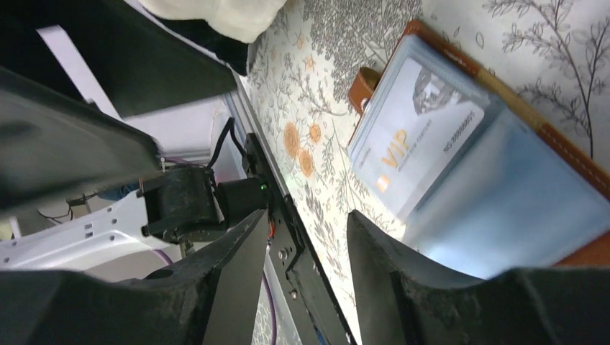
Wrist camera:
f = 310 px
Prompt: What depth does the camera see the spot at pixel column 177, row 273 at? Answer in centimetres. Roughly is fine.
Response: Depth: 7 cm.

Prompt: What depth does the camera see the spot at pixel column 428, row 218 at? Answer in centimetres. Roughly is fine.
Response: Depth: 18 cm.

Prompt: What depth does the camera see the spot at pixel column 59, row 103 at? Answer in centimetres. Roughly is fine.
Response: Depth: 8 cm.

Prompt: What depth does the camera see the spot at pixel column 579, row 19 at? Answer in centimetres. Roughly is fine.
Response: Depth: 12 cm.

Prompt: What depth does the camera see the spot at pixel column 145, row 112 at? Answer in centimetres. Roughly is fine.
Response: Depth: 16 cm.

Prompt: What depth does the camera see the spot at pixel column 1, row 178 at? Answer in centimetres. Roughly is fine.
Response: Depth: 10 cm.

